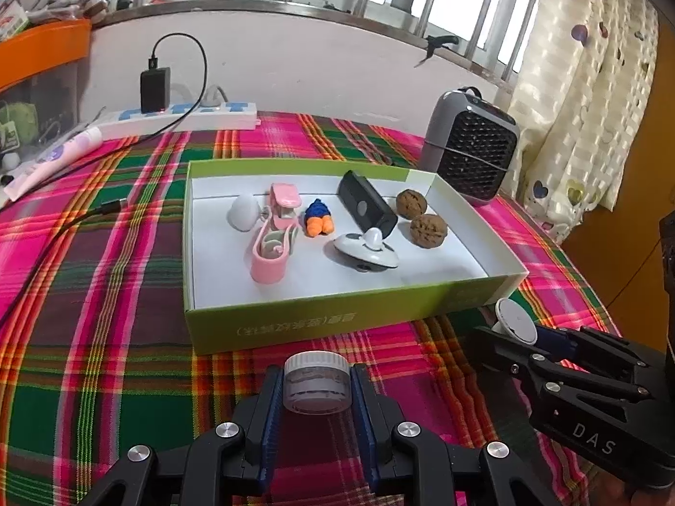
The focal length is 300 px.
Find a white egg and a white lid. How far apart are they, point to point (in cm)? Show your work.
White egg: pixel (245, 210), depth ≈ 18.9 cm
White lid: pixel (312, 357), depth ≈ 11.3 cm
Offset in the image plane ≈ 9.4 cm
Depth offset = 18.9 - 11.3 = 7.6 cm
Straight-line distance = √(offset in the image plane² + depth offset²) = √(9.4² + 7.6²) = 12.1 cm
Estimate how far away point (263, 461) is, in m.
0.071
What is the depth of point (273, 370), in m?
0.113
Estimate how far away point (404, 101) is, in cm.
51.4
